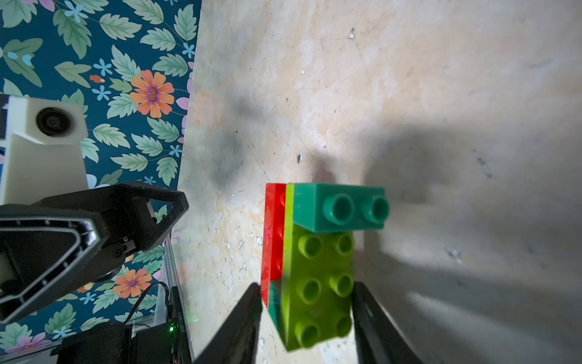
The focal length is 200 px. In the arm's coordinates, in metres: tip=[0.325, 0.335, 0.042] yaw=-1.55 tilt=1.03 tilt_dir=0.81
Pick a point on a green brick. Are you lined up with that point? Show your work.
Green brick: pixel (318, 279)
Spot straight below the gripper: (342, 280)
Error right in the picture ≈ 0.020 m (measured in the arm's xy plane; from this camera angle, the point appears left of the landing spot)
Error up in the picture ≈ 0.011 m
Picture right, in the arm's axes = (cos(yaw), sin(yaw)) = (cos(-1.55), sin(-1.55)) = (0.021, -1.000)
Picture up, in the arm's axes = (-sin(yaw), cos(yaw)) = (1.000, 0.021)
Move = error right × picture right + error up × picture up = 0.020 × (0.021, -1.000) + 0.011 × (1.000, 0.021) = (0.011, -0.020) m
Target = tip + move = (0.325, 0.335) + (0.011, -0.020) = (0.336, 0.315) m
Length of the move = √(0.011² + (-0.020)²) = 0.023 m
Lined up (within 0.02 m)? 0.023 ≥ 0.02, so no
